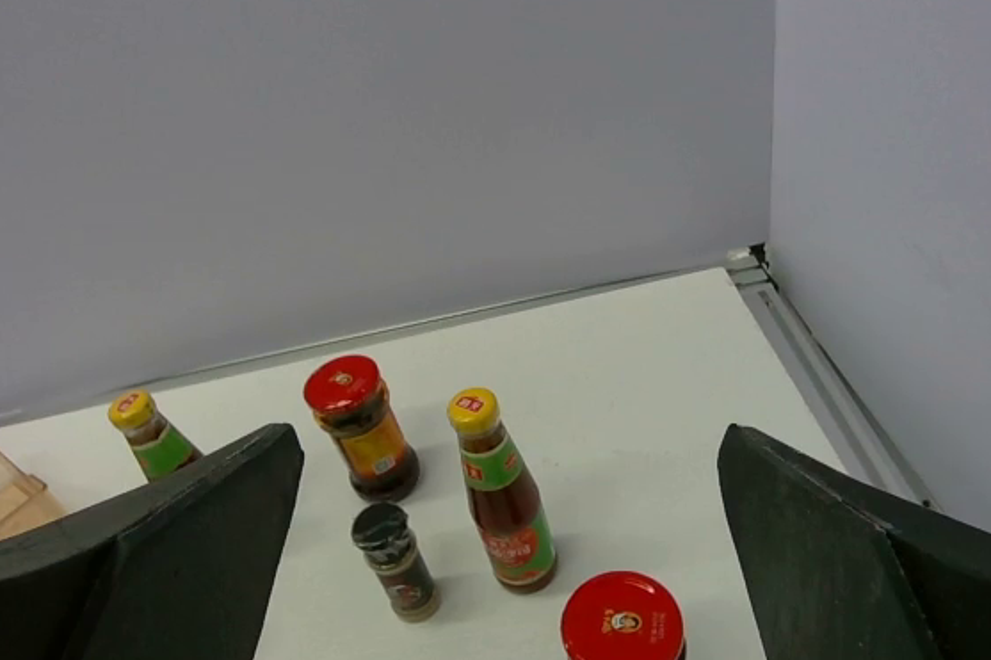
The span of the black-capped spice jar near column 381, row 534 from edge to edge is 3.5 centimetres.
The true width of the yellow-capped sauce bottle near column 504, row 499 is 4.7 centimetres.
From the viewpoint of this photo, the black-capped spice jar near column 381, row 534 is 48.9 centimetres away.
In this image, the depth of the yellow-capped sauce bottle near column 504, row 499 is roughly 48.0 centimetres.
